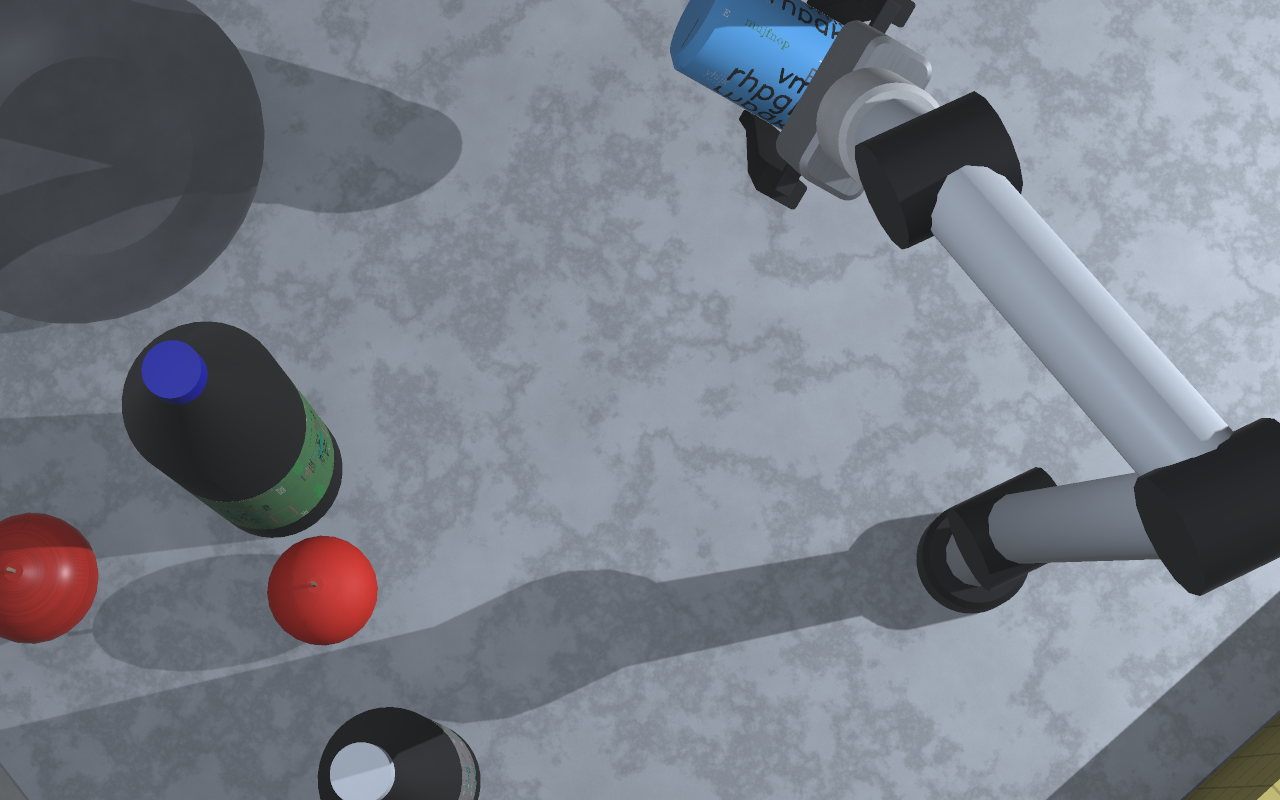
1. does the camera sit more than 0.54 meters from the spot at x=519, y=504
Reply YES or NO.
YES
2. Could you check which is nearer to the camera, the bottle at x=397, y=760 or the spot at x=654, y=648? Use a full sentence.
Comparing how far the bottle at x=397, y=760 and the spot at x=654, y=648 are from the camera, the nearer is the bottle at x=397, y=760.
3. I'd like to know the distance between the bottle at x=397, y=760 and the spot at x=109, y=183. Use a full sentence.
The straight-line distance between the bottle at x=397, y=760 and the spot at x=109, y=183 is 0.52 meters.
